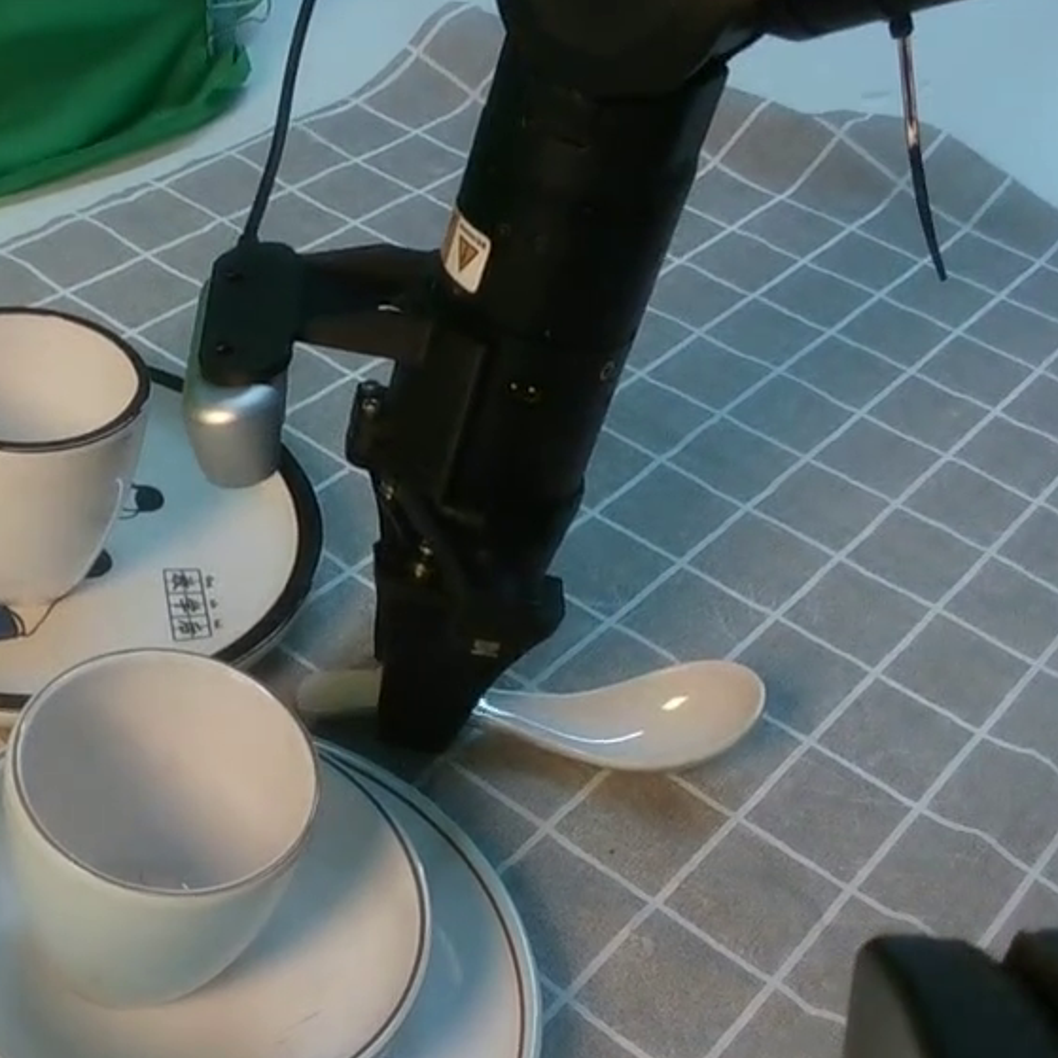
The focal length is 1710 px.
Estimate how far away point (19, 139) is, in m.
0.77
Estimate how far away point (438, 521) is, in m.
0.47
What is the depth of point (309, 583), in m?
0.56
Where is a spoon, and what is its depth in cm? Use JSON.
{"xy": [665, 718], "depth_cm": 53.8}
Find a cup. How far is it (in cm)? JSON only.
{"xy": [159, 756], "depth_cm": 42.6}
